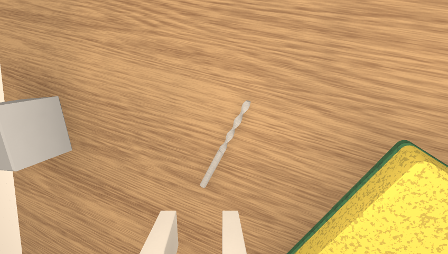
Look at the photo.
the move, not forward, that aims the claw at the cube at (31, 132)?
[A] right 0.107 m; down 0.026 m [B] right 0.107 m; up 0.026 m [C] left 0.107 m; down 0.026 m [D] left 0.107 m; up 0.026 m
[D]
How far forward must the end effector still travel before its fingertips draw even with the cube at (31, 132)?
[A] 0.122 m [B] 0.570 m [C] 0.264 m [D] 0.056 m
[D]
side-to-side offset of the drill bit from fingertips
Right 0.011 m.
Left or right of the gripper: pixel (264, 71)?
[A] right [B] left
[A]
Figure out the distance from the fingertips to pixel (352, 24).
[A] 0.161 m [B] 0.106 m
[B]
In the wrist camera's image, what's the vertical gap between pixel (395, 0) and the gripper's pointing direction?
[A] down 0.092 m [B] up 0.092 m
[B]
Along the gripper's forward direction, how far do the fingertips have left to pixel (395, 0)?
0.012 m.
